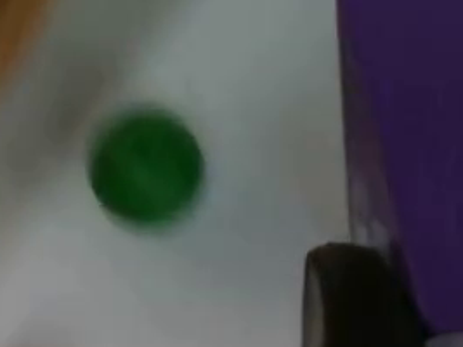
(1) Is the green ball more than 21 millimeters wide, edge to edge?
Solution: yes
(2) Let me know the depth of the green ball. (in millimeters)
Solution: 386 millimeters
